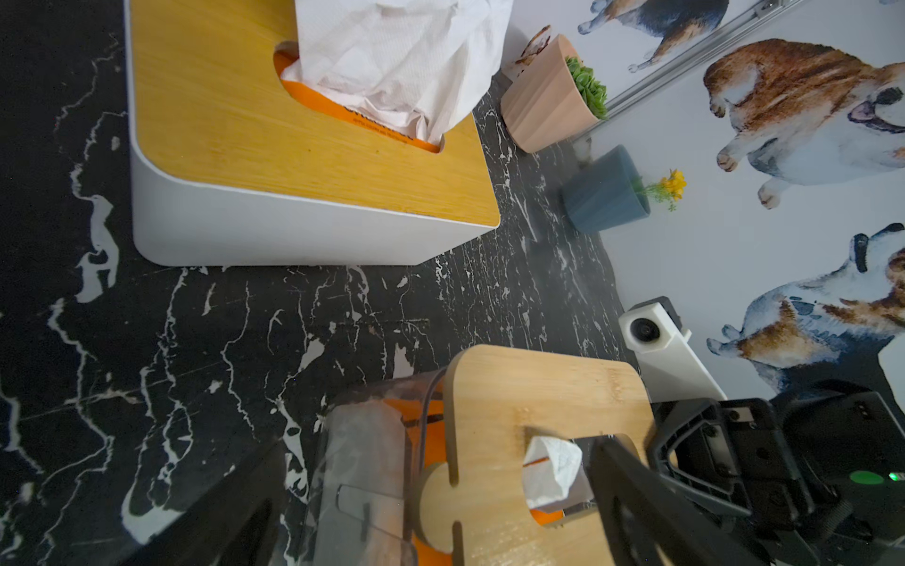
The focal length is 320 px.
Query: Am I to the right of the tissue paper seen at (400,60), meaning I should slide left?
A: Yes
B: No
Result: A: Yes
Query: How far above or below the gripper's pointing line is the tissue paper seen at (400,60) in the wrist camera image?
A: up 4.3 in
B: down 4.3 in
Result: A: up 4.3 in
Query: Quick check: fingertips to the tissue paper seen at (400,60), along the approach axis, how far?
A: 3.1 in
B: 10.1 in
C: 5.6 in
D: 1.7 in
Result: C: 5.6 in
